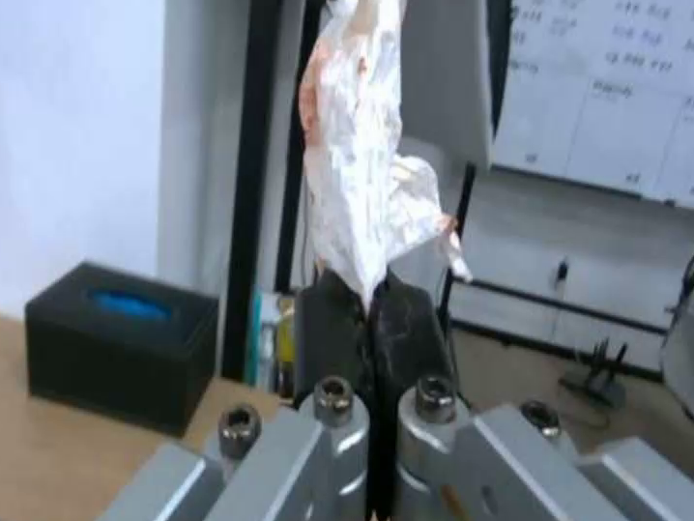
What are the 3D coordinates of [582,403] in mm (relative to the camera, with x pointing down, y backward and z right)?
(574, -2570, 1250)

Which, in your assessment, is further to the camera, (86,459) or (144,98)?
(144,98)

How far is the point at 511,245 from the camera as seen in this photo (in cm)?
280.8

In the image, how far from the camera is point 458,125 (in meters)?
1.61

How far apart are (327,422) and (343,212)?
4.6 cm

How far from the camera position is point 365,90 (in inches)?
4.79

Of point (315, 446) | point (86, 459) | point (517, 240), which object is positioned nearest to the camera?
point (315, 446)

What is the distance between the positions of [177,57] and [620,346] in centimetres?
300.0

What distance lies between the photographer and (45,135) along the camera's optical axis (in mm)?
593

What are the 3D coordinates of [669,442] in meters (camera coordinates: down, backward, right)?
(0.687, -2.438, 1.614)

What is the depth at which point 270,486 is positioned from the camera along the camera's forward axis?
0.230 ft

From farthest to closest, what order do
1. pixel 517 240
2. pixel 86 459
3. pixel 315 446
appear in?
pixel 517 240 > pixel 86 459 > pixel 315 446

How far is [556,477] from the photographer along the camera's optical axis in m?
0.07

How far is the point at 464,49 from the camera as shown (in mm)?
1477

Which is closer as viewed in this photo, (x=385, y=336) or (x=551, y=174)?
(x=385, y=336)

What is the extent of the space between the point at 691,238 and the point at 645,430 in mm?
875

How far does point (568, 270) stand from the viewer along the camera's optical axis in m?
2.83

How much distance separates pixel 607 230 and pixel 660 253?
0.32m

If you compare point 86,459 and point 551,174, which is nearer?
point 86,459

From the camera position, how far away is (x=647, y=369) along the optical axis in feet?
9.64

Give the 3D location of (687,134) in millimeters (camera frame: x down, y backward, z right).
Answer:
(-473, -2474, 1707)

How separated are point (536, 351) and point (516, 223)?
0.62 m

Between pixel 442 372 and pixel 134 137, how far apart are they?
0.58 metres
